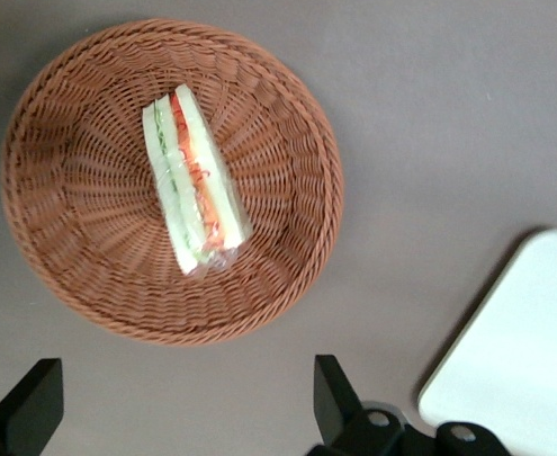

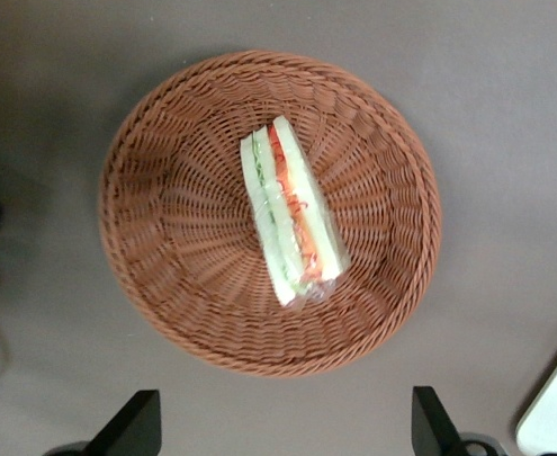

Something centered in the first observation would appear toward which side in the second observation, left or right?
Right.
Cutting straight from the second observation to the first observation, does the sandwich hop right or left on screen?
Left.
